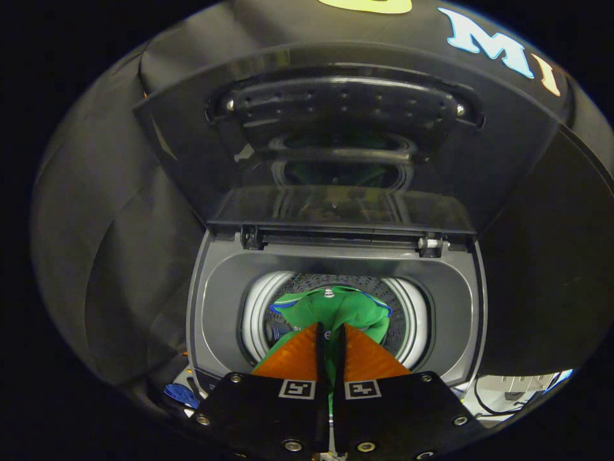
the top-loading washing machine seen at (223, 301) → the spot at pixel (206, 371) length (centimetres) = 11.4
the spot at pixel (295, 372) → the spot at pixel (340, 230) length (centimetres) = 19.3
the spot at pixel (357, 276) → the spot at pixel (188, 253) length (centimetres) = 60.2
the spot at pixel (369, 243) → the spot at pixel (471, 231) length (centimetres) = 14.2
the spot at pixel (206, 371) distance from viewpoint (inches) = 7.1
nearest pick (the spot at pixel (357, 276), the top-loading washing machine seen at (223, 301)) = top-loading washing machine seen at (223, 301)
